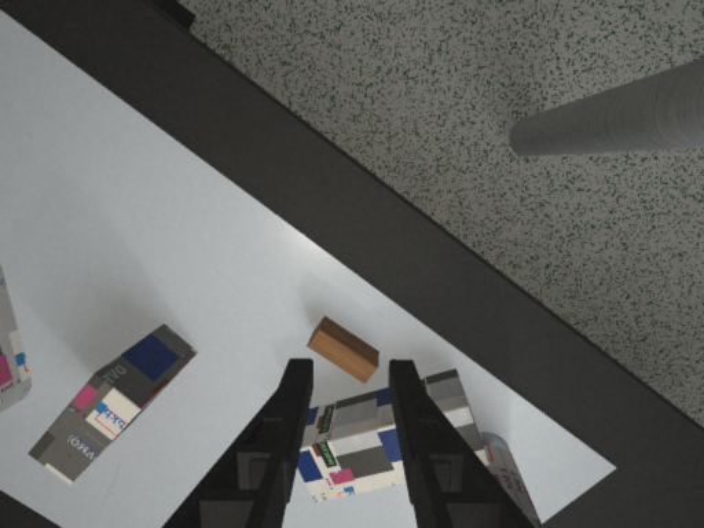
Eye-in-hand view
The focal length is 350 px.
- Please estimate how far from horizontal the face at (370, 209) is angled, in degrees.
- 0°.
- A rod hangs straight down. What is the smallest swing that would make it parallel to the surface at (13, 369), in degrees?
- 0°.
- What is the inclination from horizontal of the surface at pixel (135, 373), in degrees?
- 90°.
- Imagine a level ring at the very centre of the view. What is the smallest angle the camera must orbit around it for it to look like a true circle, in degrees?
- 17°.
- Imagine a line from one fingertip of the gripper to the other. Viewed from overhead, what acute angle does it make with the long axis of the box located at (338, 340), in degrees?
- 33°.
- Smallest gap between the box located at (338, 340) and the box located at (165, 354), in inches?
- 4 inches.
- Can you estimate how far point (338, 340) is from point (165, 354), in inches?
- 5 inches.
